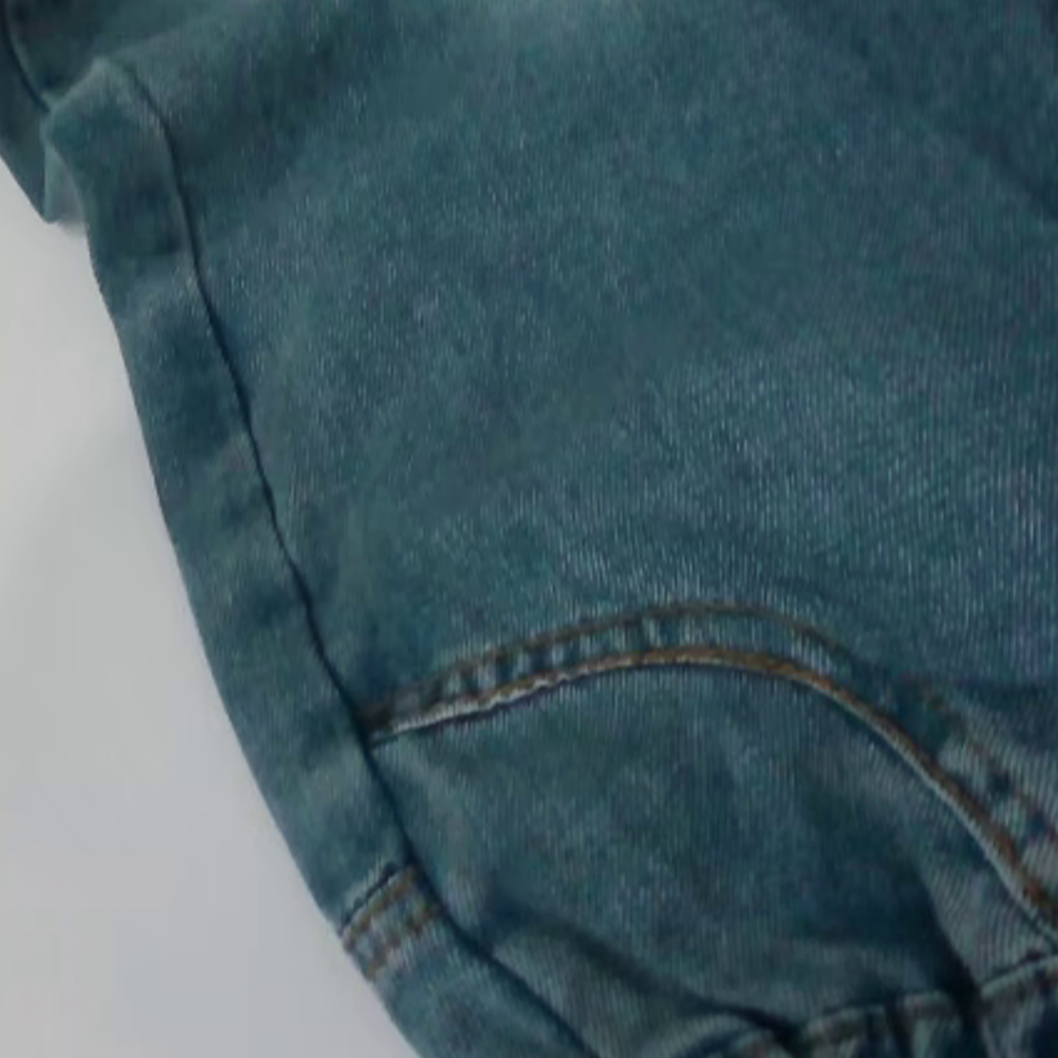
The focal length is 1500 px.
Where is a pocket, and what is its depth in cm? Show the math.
Pixel: (690, 817)
Endpoints: (447, 910), (949, 750)
Apparent span = √((949 - 447)² + (910 - 750)²) = 527 px
True span ≈ 8.0 cm
Distance from the camera = focal length × true span / apparent span = 1500 × 8.0 / 527 = 22.8 cm
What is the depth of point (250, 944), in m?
0.258
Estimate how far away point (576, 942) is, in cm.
23.6
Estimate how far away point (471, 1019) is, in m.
0.236
